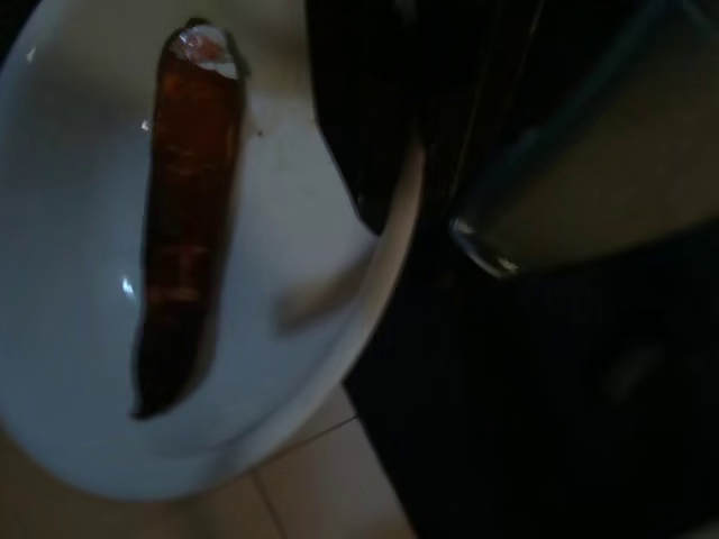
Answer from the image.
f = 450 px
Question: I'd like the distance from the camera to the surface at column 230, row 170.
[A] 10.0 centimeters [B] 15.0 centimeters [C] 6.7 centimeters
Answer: B

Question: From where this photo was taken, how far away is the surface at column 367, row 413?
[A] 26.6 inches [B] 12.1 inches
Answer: A

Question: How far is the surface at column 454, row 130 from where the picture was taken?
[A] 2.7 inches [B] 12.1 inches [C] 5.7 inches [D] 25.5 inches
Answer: A

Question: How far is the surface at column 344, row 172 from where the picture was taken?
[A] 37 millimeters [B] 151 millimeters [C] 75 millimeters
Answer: C

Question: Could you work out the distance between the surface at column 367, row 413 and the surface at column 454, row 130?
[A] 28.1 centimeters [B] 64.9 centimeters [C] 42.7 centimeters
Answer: B

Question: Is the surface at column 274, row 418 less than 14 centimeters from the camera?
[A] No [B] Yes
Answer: B

